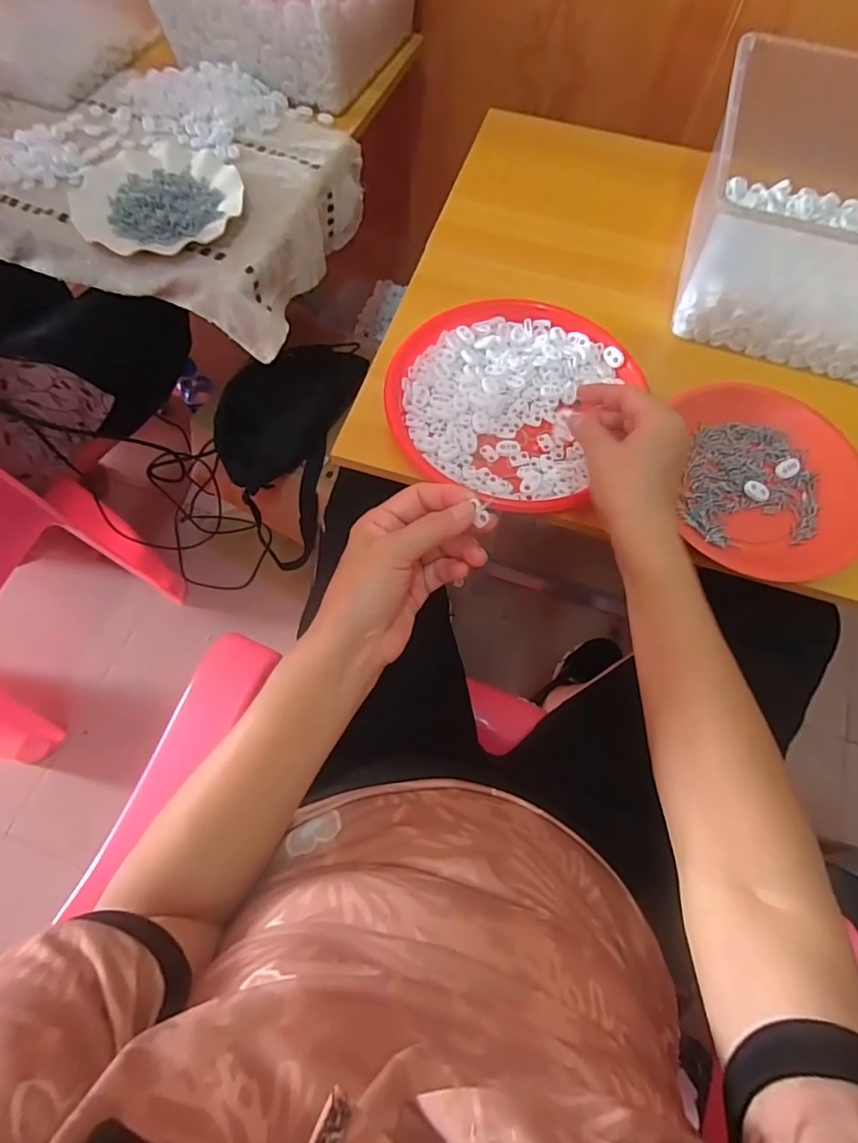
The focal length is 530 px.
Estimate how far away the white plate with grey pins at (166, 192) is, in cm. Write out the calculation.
Opposite edges: (70, 219), (243, 183)
Physical size ≈ 19.8 cm
Size in pixels = √((243 − 70)² + (219 − 183)²) = 177 px
Distance = focal length × physical size ÷ size in pixels = 530 × 19.8 ÷ 177 = 59.3 cm
